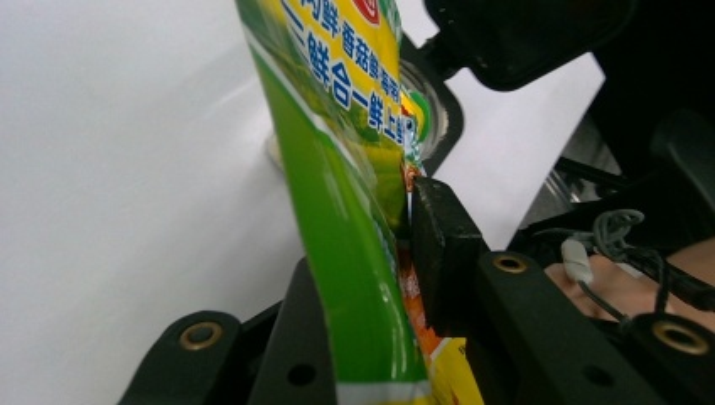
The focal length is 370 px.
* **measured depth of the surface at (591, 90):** 41 centimeters
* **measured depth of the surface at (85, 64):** 19 centimeters
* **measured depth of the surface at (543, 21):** 16 centimeters
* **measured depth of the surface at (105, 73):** 19 centimeters
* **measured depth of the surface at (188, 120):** 21 centimeters
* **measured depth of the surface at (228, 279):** 21 centimeters
